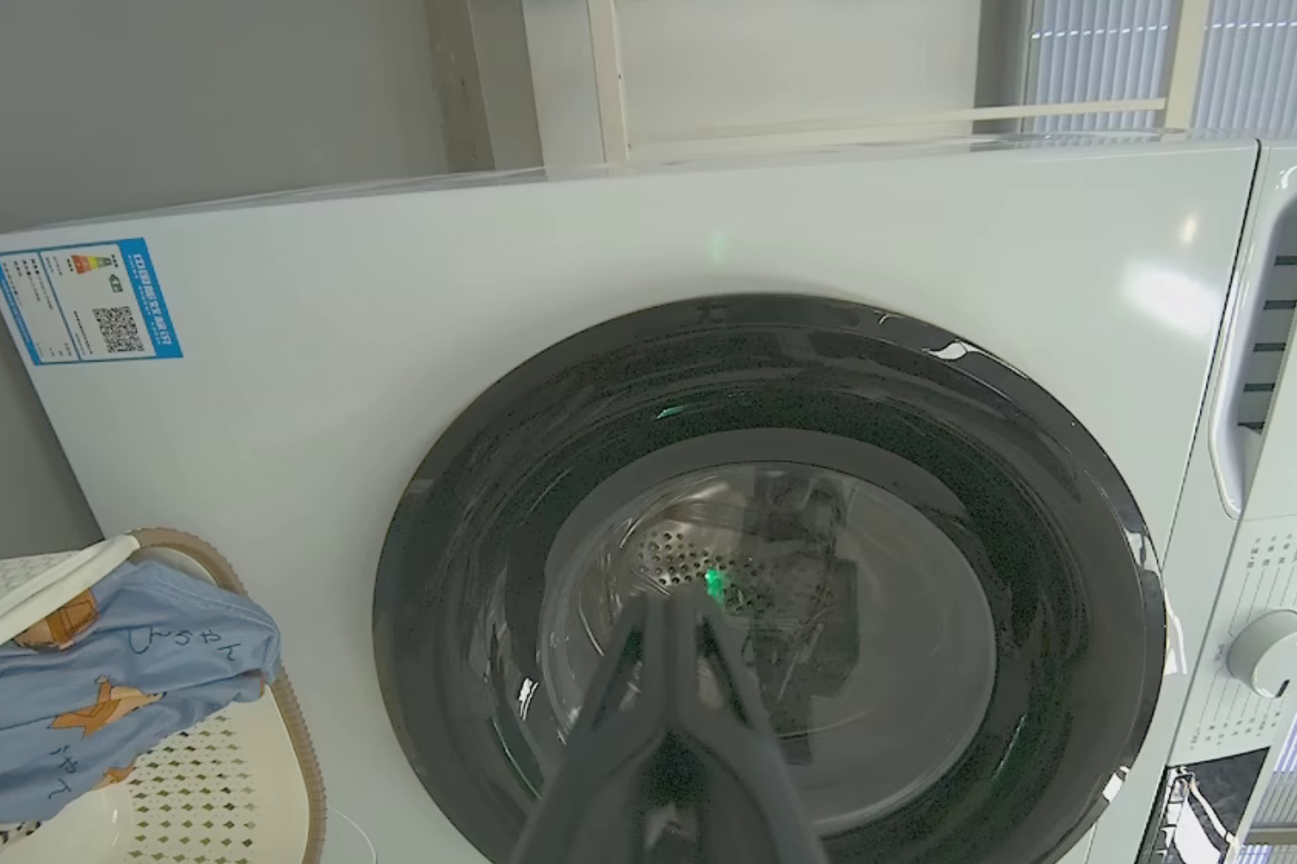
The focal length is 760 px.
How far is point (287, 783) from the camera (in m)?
0.513
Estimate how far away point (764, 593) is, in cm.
49.5
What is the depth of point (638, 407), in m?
0.391
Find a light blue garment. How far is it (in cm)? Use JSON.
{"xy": [90, 698], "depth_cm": 35.2}
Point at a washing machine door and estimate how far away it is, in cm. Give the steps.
Position in the image: (1063, 590)
Edges: (389, 525), (1143, 682)
Apparent span = sqrt((1143 - 389)^2 + (682 - 525)^2) = 770 px
Actual span: about 42.8 cm
Depth = focal length * actual span / apparent span = 760 * 42.8 / 770 = 42.2 cm
